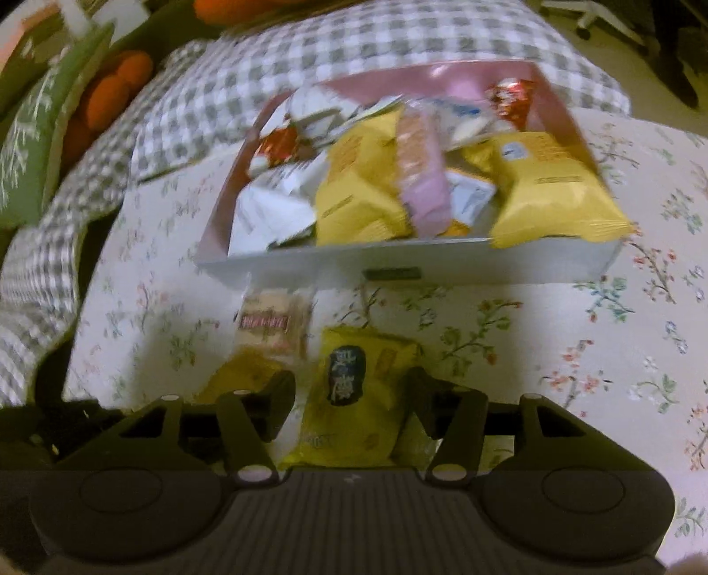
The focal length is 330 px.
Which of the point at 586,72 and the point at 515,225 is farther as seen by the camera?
the point at 586,72

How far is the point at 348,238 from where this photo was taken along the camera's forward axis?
0.184 m

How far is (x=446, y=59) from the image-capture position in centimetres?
22.7

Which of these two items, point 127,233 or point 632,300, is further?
point 127,233

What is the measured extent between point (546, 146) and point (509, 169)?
35mm

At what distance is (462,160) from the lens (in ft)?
0.701

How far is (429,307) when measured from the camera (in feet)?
0.602

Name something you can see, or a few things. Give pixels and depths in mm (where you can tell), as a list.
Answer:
- green pillow (31, 132)
- silver box (442, 262): 161 mm
- red-label packet (270, 325): 189 mm

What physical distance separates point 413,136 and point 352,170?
0.047 metres

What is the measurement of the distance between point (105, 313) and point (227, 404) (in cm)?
29.6

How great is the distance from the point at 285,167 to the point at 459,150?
12.7 cm

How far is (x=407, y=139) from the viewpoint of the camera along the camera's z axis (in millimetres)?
180

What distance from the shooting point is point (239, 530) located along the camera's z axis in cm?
4.0

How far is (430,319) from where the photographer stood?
180 millimetres

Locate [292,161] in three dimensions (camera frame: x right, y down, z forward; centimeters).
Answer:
(-4.2, -10.1, 21.9)

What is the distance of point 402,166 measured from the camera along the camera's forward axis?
0.556ft

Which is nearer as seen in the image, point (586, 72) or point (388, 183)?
point (388, 183)

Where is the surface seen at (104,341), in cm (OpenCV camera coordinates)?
(-24.8, 4.0, 26.1)
